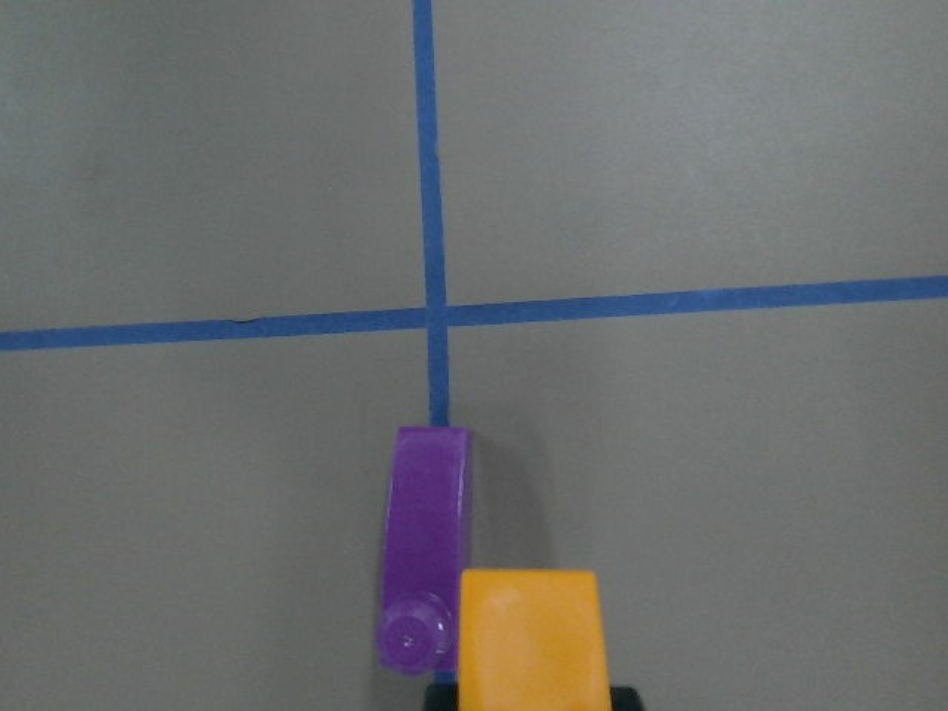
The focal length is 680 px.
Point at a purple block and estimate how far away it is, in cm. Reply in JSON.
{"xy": [430, 499], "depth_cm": 25.3}
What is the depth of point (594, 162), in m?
0.312
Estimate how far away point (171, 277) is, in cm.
32.1
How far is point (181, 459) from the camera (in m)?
0.307
